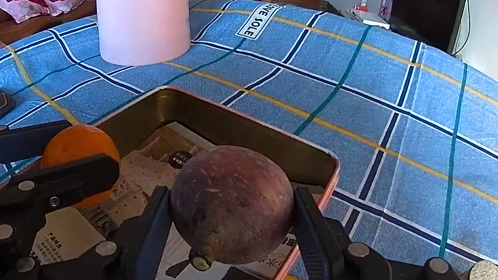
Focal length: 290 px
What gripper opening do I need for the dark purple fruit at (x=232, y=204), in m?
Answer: 0.05 metres or so.
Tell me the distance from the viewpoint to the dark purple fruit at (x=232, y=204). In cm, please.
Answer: It's about 9 centimetres away.
